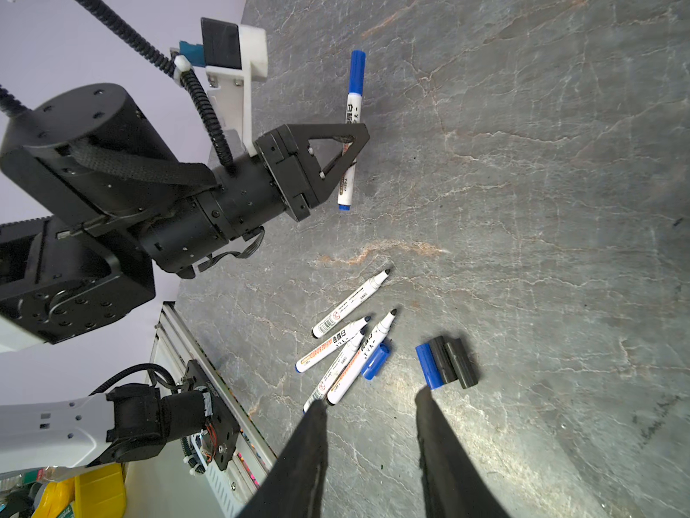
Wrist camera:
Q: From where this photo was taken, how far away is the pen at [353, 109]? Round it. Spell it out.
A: Twenty-seven centimetres
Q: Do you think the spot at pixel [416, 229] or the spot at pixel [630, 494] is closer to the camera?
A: The spot at pixel [630, 494]
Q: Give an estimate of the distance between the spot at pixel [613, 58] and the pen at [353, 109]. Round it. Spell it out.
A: Twenty centimetres
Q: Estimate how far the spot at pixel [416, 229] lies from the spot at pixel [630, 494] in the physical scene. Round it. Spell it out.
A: Twenty-two centimetres
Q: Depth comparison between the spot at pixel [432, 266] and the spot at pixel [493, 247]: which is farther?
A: The spot at pixel [432, 266]
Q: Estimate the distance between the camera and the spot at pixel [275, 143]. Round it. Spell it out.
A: Twenty-two centimetres
